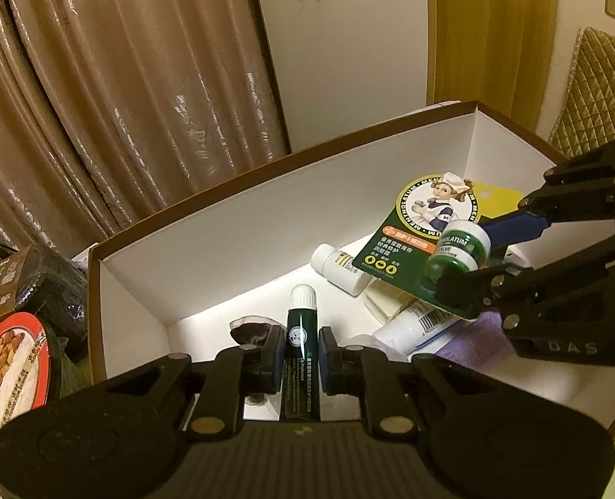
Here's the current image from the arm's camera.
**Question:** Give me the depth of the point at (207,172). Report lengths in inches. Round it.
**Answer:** 51

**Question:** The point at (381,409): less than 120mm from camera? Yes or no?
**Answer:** yes

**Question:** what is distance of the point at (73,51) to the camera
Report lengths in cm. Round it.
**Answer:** 70

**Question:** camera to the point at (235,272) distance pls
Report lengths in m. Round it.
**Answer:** 0.25

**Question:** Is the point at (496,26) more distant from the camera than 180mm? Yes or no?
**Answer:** yes

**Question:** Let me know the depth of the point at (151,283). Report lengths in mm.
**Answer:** 221

